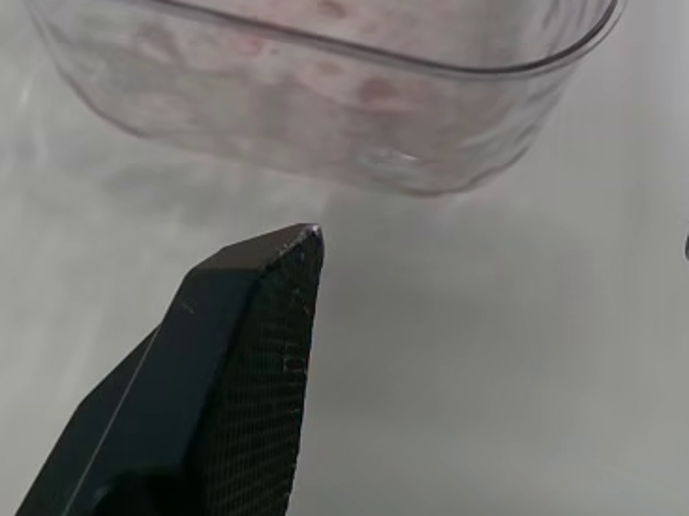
Input: What is the depth value of the surface at (171, 115)? Tell me briefly.
Output: It's roughly 221 millimeters from the lens.
Input: What is the depth value of the surface at (522, 186)? Tell me briefly.
Output: It's roughly 221 millimeters from the lens.
Input: What is the depth value of the surface at (226, 196)? Tell me briefly.
Output: It's roughly 213 millimeters from the lens.
Input: What is the depth value of the surface at (243, 278)? Tell me briefly.
Output: It's roughly 78 millimeters from the lens.
Input: What is the depth value of the surface at (91, 259)? Tell me briefly.
Output: It's roughly 203 millimeters from the lens.
